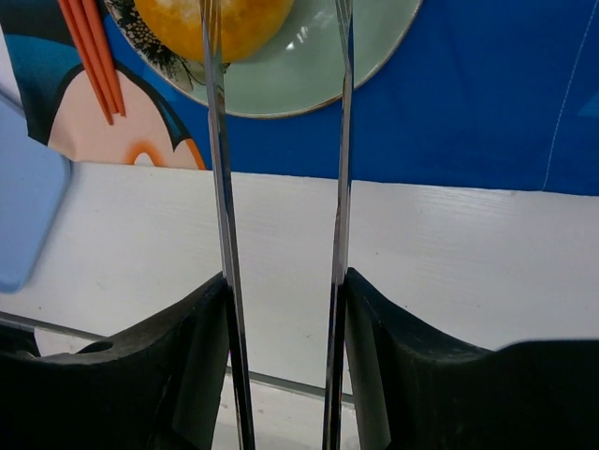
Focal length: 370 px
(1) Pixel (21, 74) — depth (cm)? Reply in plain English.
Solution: Approximately 26.9 centimeters.
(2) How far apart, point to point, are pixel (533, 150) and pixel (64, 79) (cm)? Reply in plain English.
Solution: Roughly 32.7 centimeters in a straight line.
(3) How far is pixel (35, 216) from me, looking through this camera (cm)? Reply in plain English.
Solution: Maybe 34.2 centimeters.
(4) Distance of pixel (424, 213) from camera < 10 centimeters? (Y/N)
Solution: N
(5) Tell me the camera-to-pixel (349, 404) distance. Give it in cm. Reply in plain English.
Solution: 37.7 centimeters or so.
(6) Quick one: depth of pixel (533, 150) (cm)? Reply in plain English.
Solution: I'd estimate 22.7 centimeters.
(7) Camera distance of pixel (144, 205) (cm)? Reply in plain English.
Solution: 31.4 centimeters from the camera.
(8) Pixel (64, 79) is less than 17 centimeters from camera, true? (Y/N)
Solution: N
